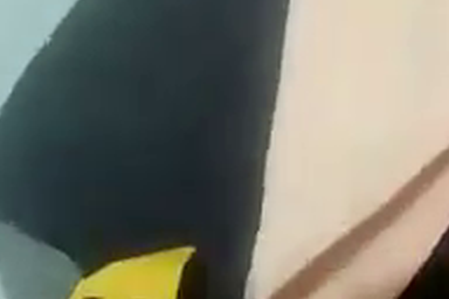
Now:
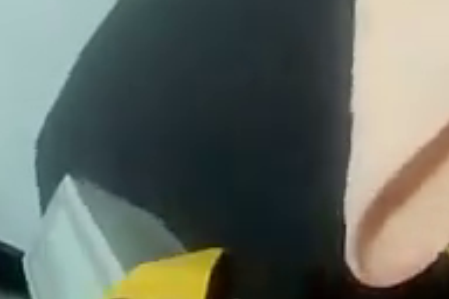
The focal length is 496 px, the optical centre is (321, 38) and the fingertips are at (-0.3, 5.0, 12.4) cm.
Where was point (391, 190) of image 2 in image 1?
[295, 285]
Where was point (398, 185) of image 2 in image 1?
[303, 280]
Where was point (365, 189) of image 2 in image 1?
[266, 281]
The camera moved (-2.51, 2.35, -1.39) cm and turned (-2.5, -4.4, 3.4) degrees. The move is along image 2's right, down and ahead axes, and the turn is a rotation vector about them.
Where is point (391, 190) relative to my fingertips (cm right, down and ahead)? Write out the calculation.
Same point in image 1: (295, 285)
Lens distortion: too large to triangulate
Estimated depth ≈ 15.6 cm
Right of the camera ≈ 2.3 cm
Down from the camera ≈ 5.0 cm
From the fingertips = (right, down, depth) - fingertips = (2.3, 5.0, 15.6) - (-0.3, 5.0, 12.4) = (2.6, 0.0, 3.2) cm
Between the fingers? no
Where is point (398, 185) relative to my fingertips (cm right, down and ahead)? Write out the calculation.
Same point in image 1: (303, 280)
Lens distortion: too large to triangulate
Estimated depth ≈ 15.7 cm
Right of the camera ≈ 2.5 cm
Down from the camera ≈ 4.9 cm
From the fingertips = (right, down, depth) - fingertips = (2.5, 4.9, 15.7) - (-0.3, 5.0, 12.4) = (2.8, -0.1, 3.3) cm
Between the fingers? no
